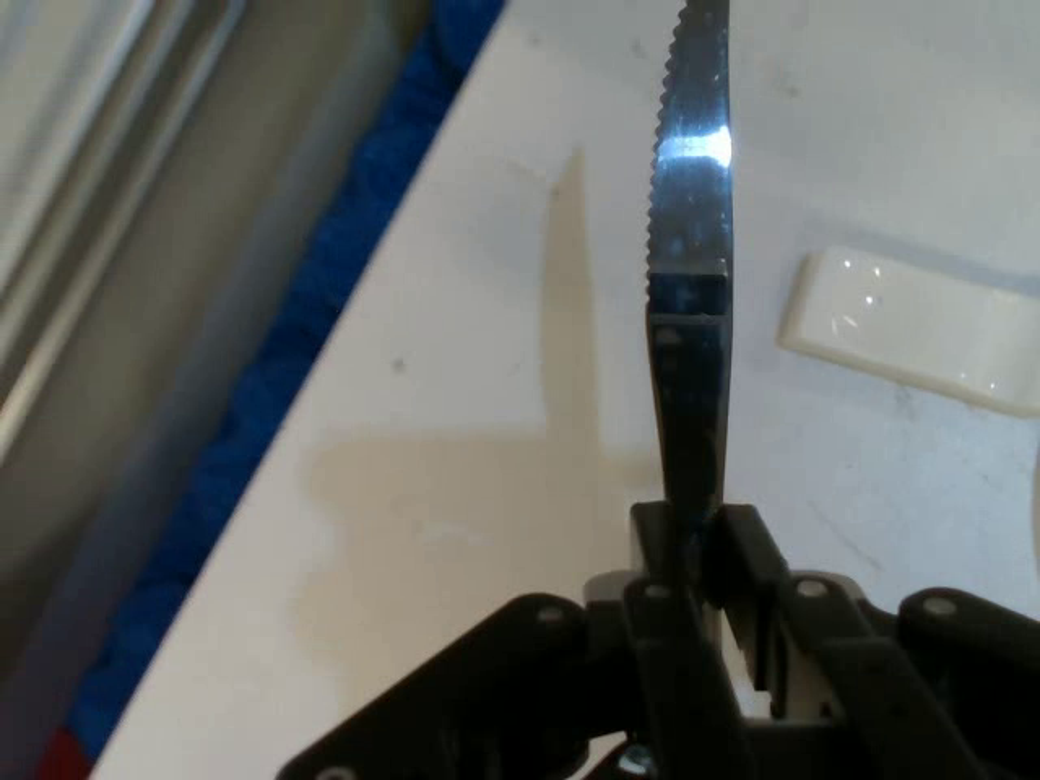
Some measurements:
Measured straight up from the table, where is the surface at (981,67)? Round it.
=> About 0 inches.
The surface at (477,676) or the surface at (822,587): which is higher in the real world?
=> The surface at (477,676).
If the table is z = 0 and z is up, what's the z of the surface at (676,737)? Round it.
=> About 9 inches.
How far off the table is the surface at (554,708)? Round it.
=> About 7 inches.
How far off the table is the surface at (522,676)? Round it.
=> About 8 inches.
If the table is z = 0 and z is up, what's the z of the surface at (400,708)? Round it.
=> About 8 inches.
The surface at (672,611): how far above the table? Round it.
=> About 7 inches.
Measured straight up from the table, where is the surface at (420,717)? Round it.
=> About 8 inches.
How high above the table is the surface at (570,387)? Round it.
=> About 0 inches.
